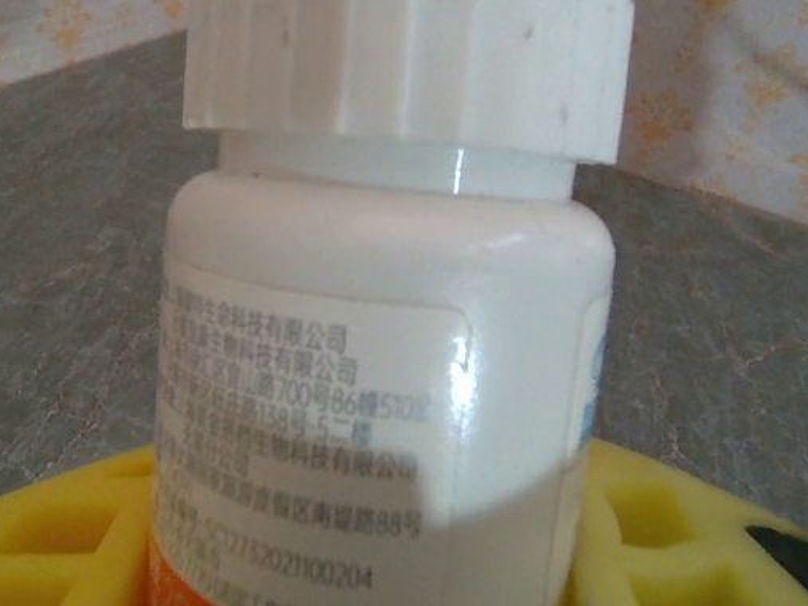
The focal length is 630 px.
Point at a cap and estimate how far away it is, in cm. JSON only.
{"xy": [469, 35], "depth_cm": 5.2}
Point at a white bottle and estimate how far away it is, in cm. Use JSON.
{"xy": [386, 273], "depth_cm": 5.2}
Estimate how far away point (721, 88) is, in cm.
53.9
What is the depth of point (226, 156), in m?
0.062
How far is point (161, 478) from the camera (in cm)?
6.4
